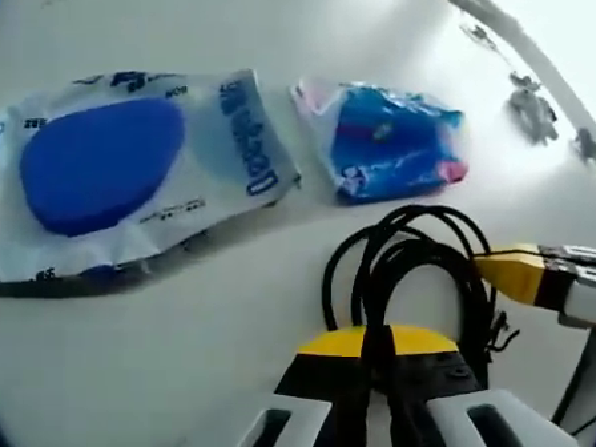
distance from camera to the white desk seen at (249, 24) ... 22.0 centimetres
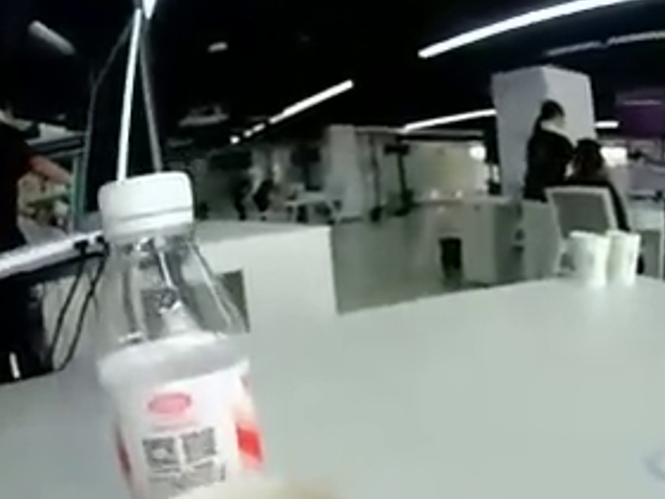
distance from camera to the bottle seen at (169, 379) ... 14.9 centimetres
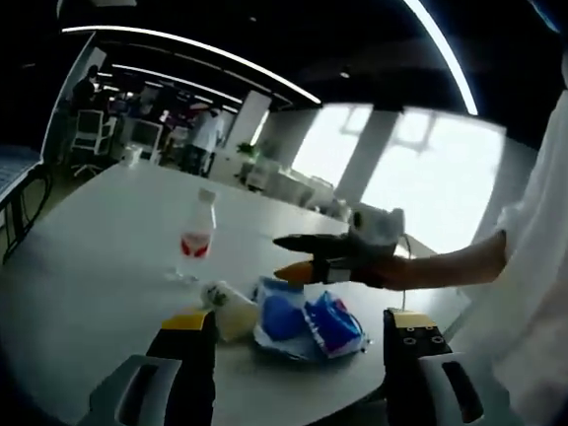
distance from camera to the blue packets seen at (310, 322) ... 34.9 centimetres
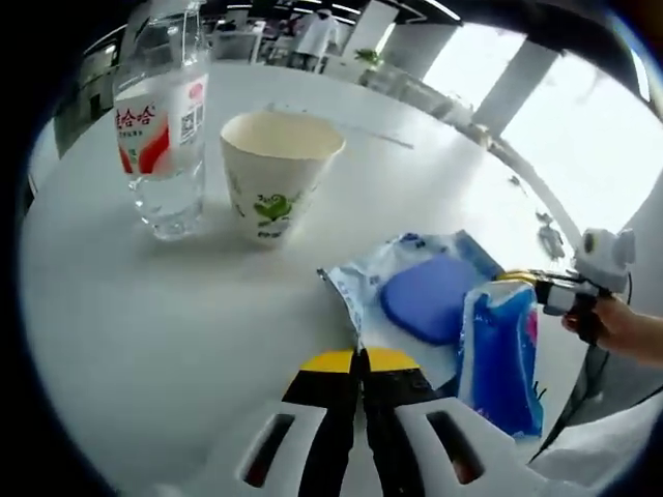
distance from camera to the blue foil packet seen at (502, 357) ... 12.7 centimetres
